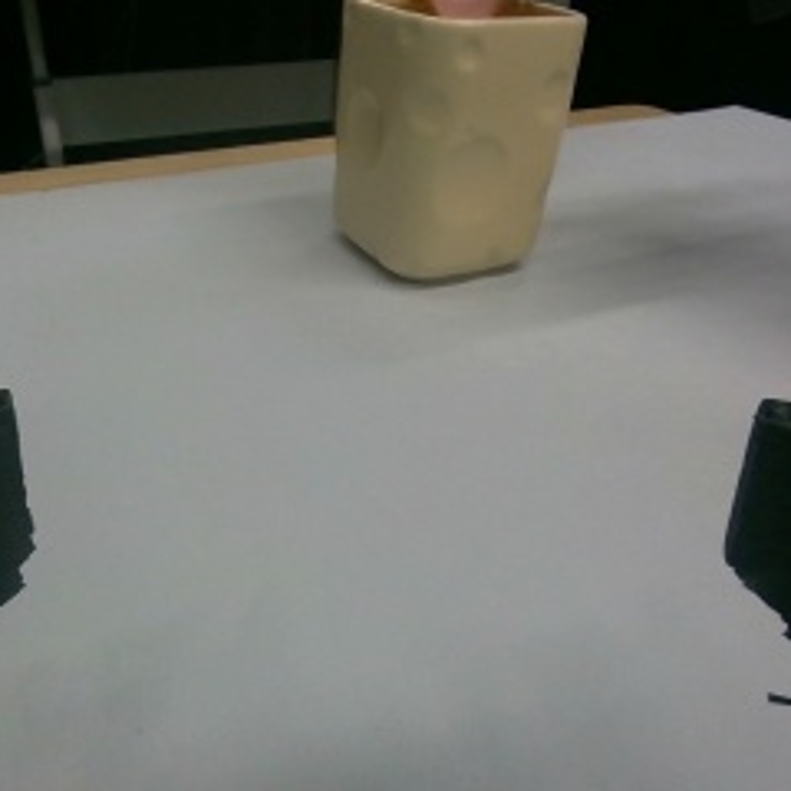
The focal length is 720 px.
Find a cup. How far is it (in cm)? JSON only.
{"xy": [453, 84], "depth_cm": 27.4}
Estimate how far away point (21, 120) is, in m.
1.560
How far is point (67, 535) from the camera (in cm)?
20.1
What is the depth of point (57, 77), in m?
1.578
